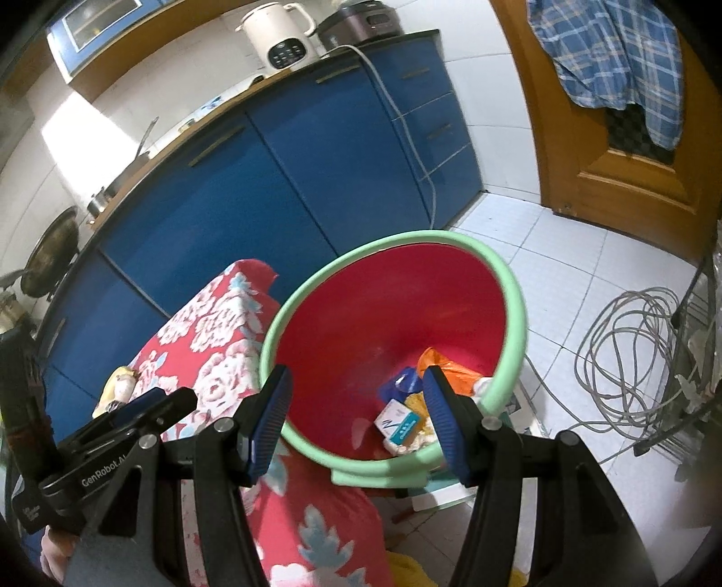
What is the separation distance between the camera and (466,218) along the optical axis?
107.9 cm

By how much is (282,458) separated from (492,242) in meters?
0.99

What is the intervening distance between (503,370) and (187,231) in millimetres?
650

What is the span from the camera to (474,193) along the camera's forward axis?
3.530 ft

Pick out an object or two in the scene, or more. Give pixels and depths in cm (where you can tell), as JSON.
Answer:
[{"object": "orange wrapper", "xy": [445, 366]}, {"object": "white medicine box", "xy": [400, 422], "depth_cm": 34.1}, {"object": "red bin", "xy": [384, 316], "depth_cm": 37.1}]

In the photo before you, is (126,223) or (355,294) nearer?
(355,294)

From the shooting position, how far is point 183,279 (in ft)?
1.87

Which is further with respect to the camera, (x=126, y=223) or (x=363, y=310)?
(x=126, y=223)

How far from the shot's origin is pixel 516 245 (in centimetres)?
87.2

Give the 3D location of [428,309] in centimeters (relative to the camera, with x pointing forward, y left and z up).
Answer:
(35.5, -9.0, -1.4)

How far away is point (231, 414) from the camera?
215 millimetres

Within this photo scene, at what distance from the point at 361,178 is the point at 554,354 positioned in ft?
2.38

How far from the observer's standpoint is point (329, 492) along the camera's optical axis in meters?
0.19

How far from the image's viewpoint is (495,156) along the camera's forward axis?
0.93m

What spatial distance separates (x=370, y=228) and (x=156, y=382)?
707 millimetres

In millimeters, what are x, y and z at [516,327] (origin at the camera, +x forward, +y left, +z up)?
(162, -104, -19)

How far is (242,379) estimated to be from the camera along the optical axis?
0.783ft
